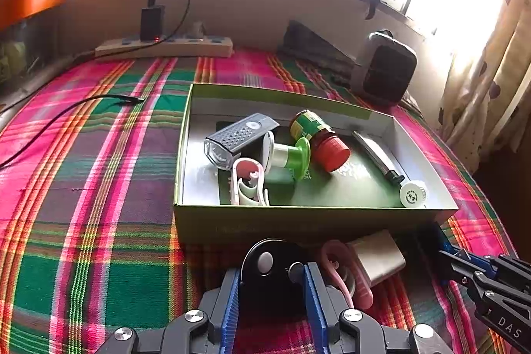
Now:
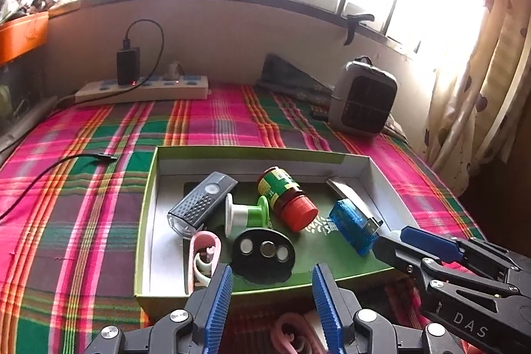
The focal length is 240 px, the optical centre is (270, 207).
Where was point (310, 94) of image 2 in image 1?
[331, 63]
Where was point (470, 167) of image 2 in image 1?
[481, 150]
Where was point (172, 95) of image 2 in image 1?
[195, 51]
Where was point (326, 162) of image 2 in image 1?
[353, 116]
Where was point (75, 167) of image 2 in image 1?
[98, 107]
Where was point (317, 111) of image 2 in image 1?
[337, 77]
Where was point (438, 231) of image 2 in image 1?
[455, 197]
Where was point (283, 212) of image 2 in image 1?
[317, 151]
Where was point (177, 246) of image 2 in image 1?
[211, 175]
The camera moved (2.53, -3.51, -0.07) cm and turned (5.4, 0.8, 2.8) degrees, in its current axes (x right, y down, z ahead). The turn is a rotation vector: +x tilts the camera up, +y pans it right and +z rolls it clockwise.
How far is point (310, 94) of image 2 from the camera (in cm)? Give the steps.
In image 1: (331, 63)
Lens distortion: too large to triangulate
Estimated depth: about 47.0 cm
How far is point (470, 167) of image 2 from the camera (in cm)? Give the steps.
In image 1: (481, 150)
Lens distortion: too large to triangulate
Estimated depth: about 50.1 cm
